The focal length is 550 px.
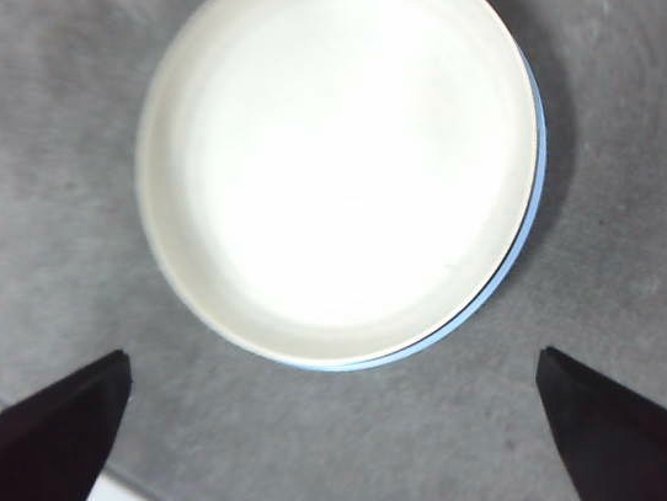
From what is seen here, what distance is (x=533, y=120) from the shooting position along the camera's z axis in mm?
234

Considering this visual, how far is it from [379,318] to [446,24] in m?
0.146

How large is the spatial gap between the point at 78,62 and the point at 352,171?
0.224 metres

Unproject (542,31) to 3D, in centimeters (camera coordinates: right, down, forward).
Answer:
(10.0, -10.5, 26.4)

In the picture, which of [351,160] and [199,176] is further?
[199,176]

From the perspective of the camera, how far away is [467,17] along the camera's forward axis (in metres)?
0.254

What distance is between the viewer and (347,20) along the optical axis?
0.949 feet

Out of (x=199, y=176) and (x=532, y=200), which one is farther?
(x=199, y=176)

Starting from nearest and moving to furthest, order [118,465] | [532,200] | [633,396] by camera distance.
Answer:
[633,396] < [532,200] < [118,465]

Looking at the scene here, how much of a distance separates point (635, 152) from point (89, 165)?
1.048 feet

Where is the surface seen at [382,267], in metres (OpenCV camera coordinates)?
(0.025, 0.009, 0.280)

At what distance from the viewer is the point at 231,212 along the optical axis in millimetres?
311

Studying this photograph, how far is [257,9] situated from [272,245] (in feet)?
0.434

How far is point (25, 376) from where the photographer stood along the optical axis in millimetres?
377

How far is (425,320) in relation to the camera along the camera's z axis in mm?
257

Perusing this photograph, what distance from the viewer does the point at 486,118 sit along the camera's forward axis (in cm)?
25.7

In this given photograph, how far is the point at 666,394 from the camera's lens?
229 mm

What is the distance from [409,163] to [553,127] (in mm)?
69

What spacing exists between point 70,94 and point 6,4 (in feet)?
0.369

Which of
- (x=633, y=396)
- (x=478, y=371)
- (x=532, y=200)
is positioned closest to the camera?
(x=633, y=396)

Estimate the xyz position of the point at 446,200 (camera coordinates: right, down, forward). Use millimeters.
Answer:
(55, -25, 269)

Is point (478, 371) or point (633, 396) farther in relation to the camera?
point (478, 371)

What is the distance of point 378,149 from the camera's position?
0.285 meters
